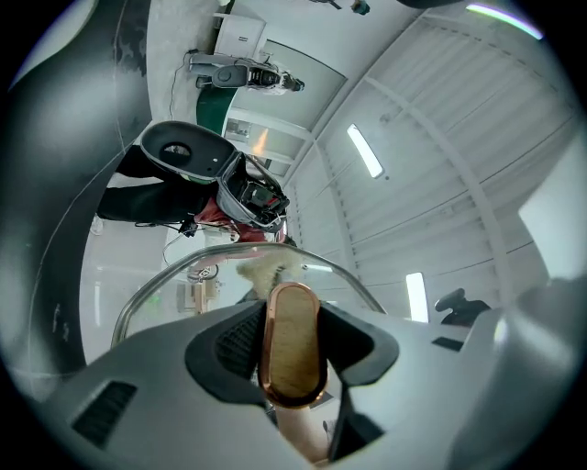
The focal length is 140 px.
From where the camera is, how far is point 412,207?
1.41m

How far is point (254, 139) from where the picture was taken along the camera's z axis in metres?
3.18

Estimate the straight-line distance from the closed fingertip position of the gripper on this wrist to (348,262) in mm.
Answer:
2298

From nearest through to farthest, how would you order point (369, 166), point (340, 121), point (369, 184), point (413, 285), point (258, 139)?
point (413, 285)
point (369, 166)
point (369, 184)
point (340, 121)
point (258, 139)

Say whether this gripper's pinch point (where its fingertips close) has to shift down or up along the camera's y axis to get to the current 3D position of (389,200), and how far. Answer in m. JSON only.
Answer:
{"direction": "up", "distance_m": 0.509}

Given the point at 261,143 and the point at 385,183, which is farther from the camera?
the point at 261,143

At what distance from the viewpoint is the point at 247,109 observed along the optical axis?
242.6 cm

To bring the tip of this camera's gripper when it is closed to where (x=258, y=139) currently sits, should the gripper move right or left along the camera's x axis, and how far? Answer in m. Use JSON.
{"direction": "left", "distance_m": 0.915}

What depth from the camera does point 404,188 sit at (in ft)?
4.93

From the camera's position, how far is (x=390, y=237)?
5.510 ft

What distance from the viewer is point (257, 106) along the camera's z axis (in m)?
2.40

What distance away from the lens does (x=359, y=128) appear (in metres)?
2.14

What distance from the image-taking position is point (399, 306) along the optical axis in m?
1.42

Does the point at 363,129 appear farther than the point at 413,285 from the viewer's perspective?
Yes

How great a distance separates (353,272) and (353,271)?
16 millimetres

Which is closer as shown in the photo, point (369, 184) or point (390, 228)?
point (390, 228)

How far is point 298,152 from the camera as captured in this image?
366.1 cm

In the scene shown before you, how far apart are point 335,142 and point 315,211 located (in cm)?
172.6

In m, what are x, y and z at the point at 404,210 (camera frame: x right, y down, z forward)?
(1.463, -0.286, 1.501)

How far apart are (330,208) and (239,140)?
9.763 ft

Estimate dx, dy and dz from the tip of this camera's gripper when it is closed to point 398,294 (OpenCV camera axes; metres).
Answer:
(1.386, 0.758, 1.361)

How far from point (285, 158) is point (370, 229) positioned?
3.16m

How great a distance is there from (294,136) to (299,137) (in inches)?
4.80

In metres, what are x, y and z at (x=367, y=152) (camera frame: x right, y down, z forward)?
(1.064, -1.137, 1.670)

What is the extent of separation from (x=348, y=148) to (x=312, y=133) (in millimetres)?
1287

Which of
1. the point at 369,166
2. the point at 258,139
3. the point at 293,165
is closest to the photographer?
the point at 369,166

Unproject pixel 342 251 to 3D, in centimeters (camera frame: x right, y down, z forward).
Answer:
(84.4, 31.2, 224.4)
